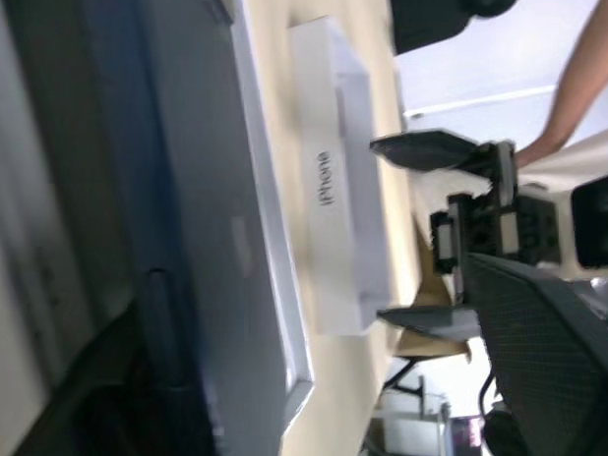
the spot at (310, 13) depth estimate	0.247m.
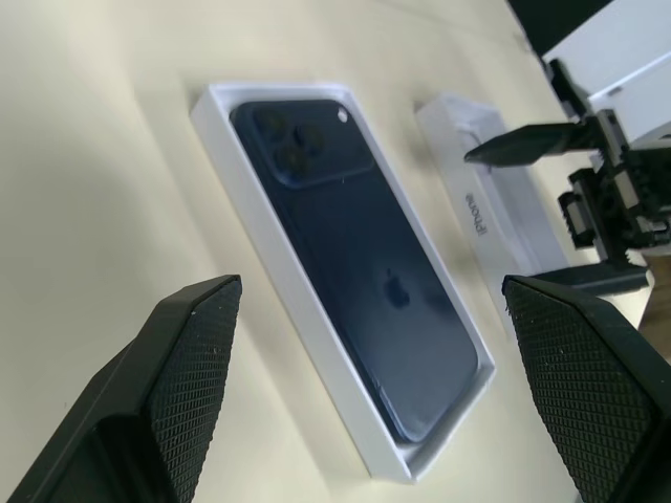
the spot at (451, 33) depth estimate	0.413m.
